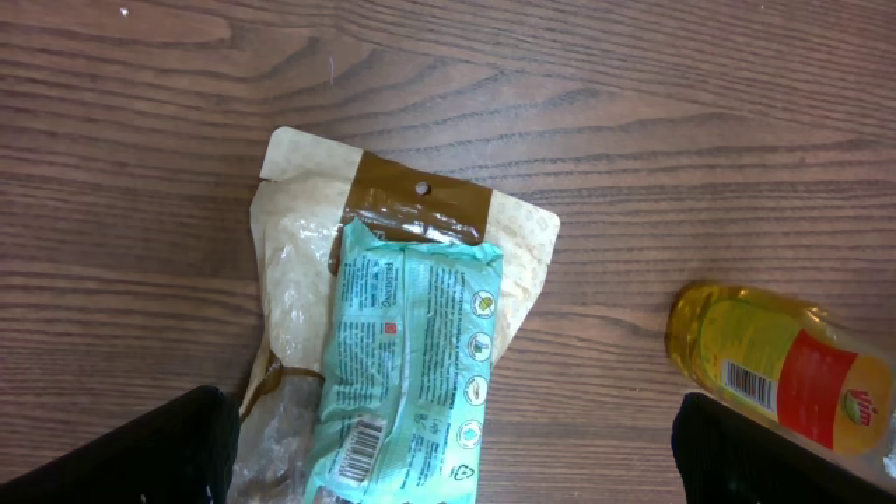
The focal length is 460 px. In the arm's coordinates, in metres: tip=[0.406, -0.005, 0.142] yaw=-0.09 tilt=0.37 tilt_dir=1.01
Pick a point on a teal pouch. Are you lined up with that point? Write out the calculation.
Teal pouch: pixel (415, 305)
Spot straight below the gripper: (404, 300)
Error right in the picture ≈ 0.004 m
Error up in the picture ≈ -0.002 m
Picture right, in the arm's axes = (cos(yaw), sin(yaw)) = (cos(-0.09), sin(-0.09)) = (0.996, -0.090)
Picture up, in the arm's axes = (-sin(yaw), cos(yaw)) = (0.090, 0.996)
Move = error right · picture right + error up · picture up = 0.004 · (0.996, -0.090) + (-0.002) · (0.090, 0.996) = (0.004, -0.002) m
Target = tip + move = (0.406, -0.005) + (0.004, -0.002) = (0.410, -0.007) m
Length of the move = √(0.004² + (-0.002)²) = 0.004 m
Lined up (within 0.02 m)? 0.004 < 0.02, so yes
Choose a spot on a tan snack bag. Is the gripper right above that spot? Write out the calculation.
Tan snack bag: pixel (331, 184)
Spot straight below the gripper: (404, 300)
Error right in the picture ≈ -0.032 m
Error up in the picture ≈ 0.051 m
Picture right, in the arm's axes = (cos(yaw), sin(yaw)) = (cos(-0.09), sin(-0.09)) = (0.996, -0.090)
Picture up, in the arm's axes = (-sin(yaw), cos(yaw)) = (0.090, 0.996)
Move = error right · picture right + error up · picture up = -0.032 · (0.996, -0.090) + 0.051 · (0.090, 0.996) = (-0.027, 0.054) m
Target = tip + move = (0.406, -0.005) + (-0.027, 0.054) = (0.379, 0.049) m
Length of the move = √((-0.027)² + 0.054²) = 0.060 m
Lined up (within 0.02 m)? 0.060 ≥ 0.02, so no
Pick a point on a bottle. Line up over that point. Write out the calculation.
Bottle: pixel (758, 345)
Spot straight below the gripper: (404, 300)
Error right in the picture ≈ 0.167 m
Error up in the picture ≈ -0.024 m
Picture right, in the arm's axes = (cos(yaw), sin(yaw)) = (cos(-0.09), sin(-0.09)) = (0.996, -0.090)
Picture up, in the arm's axes = (-sin(yaw), cos(yaw)) = (0.090, 0.996)
Move = error right · picture right + error up · picture up = 0.167 · (0.996, -0.090) + (-0.024) · (0.090, 0.996) = (0.164, -0.039) m
Target = tip + move = (0.406, -0.005) + (0.164, -0.039) = (0.570, -0.044) m
Length of the move = √(0.164² + (-0.039)²) = 0.169 m
Lined up before the move (within 0.02 m)? 0.169 ≥ 0.02, so no
